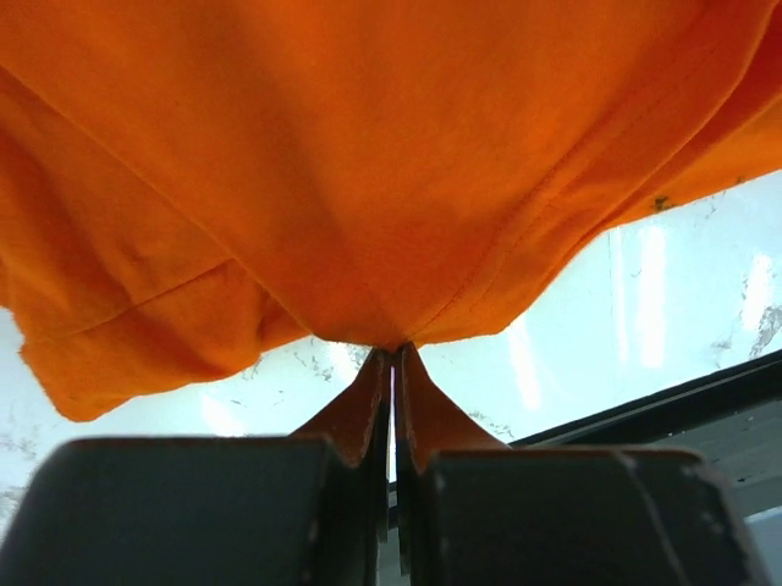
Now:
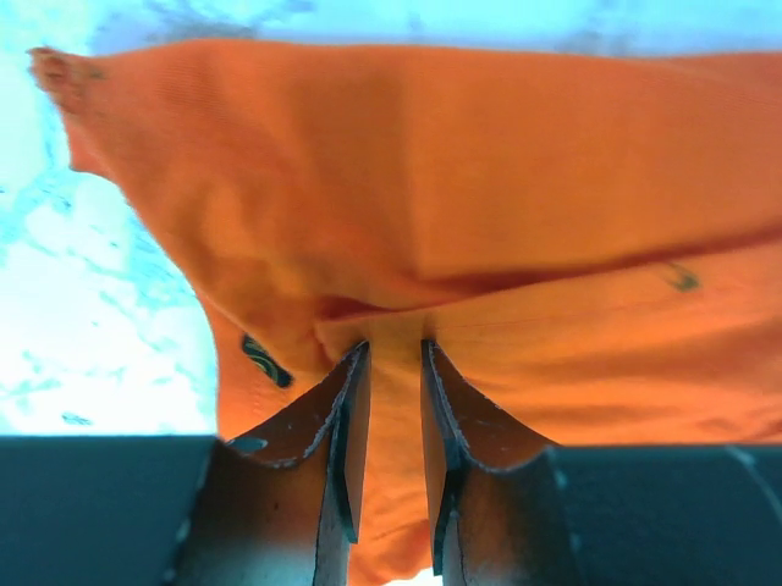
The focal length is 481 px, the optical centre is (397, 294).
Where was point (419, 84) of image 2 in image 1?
out of view
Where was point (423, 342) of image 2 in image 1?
moved
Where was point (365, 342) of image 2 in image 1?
moved
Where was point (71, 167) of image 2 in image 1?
out of view
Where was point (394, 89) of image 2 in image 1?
out of view
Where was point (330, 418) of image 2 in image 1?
on the gripper
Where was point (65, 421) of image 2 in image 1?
out of view
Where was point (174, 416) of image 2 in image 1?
out of view
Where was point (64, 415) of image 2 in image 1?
out of view
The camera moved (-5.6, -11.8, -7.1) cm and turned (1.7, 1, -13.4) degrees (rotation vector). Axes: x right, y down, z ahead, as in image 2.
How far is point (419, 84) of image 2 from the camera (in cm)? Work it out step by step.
Same point in image 1: out of view, so can't triangulate
Depth ≈ 10.7 cm
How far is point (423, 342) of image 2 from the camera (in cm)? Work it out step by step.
Same point in image 1: it moved, so can't triangulate
Depth ≈ 14.2 cm
